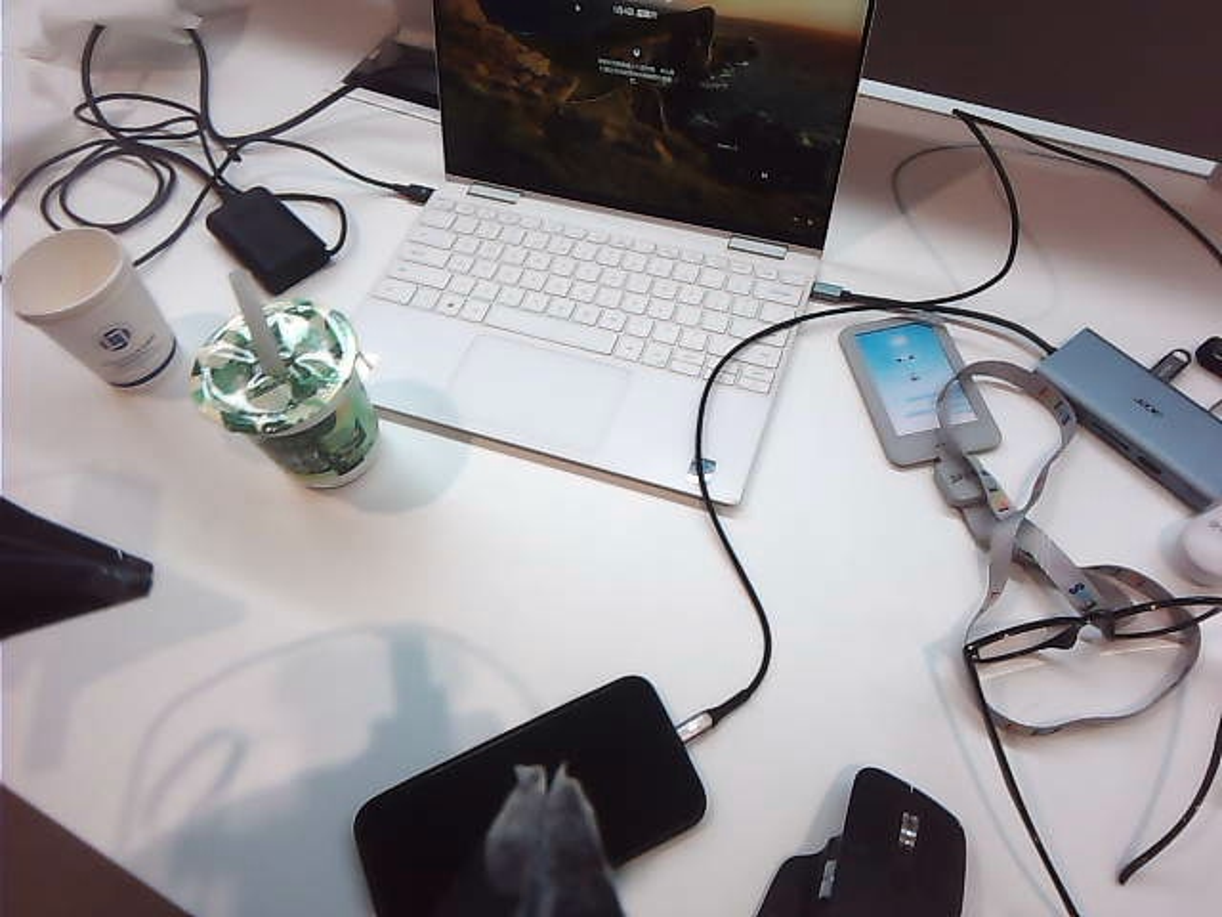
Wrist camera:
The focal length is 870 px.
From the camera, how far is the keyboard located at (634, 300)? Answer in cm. 60.2 centimetres
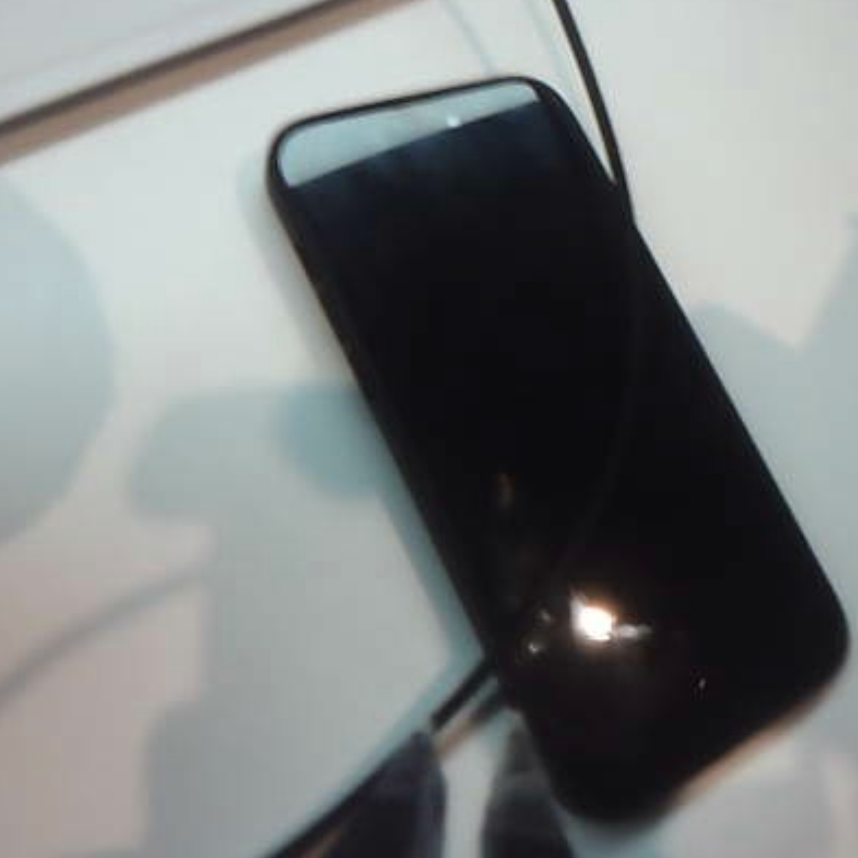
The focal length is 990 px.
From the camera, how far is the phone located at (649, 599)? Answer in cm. 21.5 centimetres
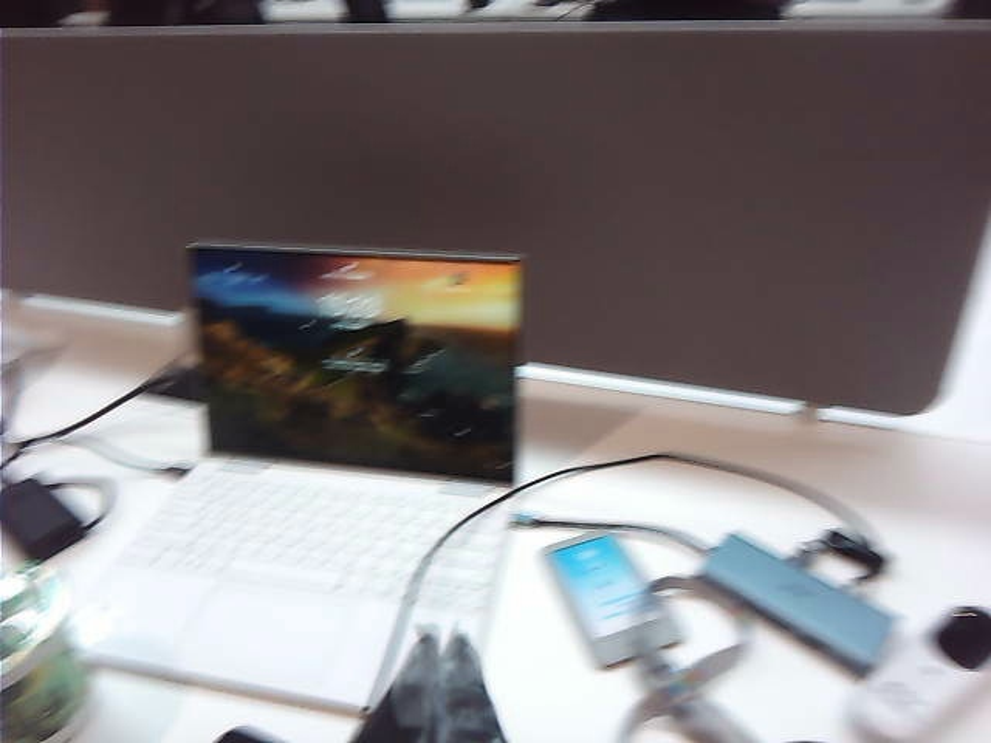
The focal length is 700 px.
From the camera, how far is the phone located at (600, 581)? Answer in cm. 52.0 centimetres
